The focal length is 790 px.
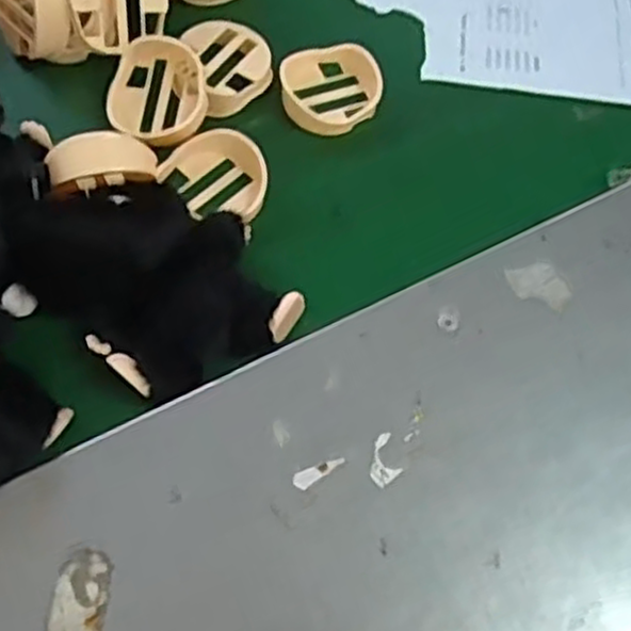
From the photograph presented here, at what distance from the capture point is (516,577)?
12.74 inches

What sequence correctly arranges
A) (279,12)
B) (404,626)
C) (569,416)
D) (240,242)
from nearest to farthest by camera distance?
(404,626) → (569,416) → (240,242) → (279,12)

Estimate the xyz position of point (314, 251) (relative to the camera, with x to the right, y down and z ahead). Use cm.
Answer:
(0.0, -3.4, 41.4)

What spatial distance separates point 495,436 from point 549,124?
0.685 ft

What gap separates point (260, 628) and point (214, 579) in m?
0.026

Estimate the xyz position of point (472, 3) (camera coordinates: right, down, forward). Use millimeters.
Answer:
(99, -197, 510)

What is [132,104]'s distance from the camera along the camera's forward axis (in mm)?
443

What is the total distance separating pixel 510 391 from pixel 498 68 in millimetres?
224

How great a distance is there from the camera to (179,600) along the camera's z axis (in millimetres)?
309

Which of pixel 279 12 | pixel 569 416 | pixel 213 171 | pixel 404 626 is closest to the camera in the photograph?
pixel 404 626

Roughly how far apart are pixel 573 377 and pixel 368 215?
5.51 inches

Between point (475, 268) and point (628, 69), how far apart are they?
7.79 inches

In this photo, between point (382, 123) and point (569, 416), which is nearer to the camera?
point (569, 416)

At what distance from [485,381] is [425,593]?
99mm

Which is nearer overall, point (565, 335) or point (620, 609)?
point (620, 609)

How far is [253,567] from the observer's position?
316 millimetres

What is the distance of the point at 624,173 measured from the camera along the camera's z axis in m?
0.443

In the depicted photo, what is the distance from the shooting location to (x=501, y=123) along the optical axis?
1.536ft

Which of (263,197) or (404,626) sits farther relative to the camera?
(263,197)

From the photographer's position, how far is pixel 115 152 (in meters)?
0.388

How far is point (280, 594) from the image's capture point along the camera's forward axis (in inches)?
12.26

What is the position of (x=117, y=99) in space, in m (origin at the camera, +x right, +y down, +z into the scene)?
(-0.110, -0.120, 0.442)

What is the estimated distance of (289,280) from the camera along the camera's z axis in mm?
399
